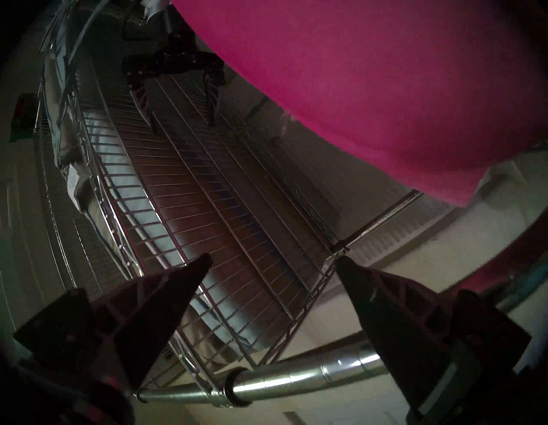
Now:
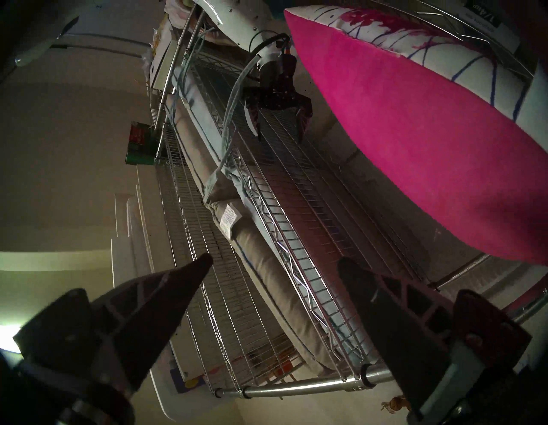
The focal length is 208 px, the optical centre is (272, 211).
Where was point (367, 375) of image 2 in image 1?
[235, 389]
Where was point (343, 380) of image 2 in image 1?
[208, 393]
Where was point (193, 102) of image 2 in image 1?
[60, 50]
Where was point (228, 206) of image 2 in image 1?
[71, 166]
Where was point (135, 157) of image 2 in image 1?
[17, 133]
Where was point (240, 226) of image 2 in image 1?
[89, 193]
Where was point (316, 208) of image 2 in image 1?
[191, 160]
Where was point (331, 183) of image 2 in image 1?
[222, 135]
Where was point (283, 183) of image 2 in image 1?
[142, 128]
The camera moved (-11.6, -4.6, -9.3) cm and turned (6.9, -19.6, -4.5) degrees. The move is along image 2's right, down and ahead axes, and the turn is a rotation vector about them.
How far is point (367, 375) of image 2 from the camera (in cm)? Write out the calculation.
Match in image 1: (235, 389)
Lens distortion: too large to triangulate
Depth by eye ≈ 23.1 cm
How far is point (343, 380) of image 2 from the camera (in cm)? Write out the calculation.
Match in image 1: (208, 393)
Lens distortion: too large to triangulate
Depth by eye ≈ 24.9 cm
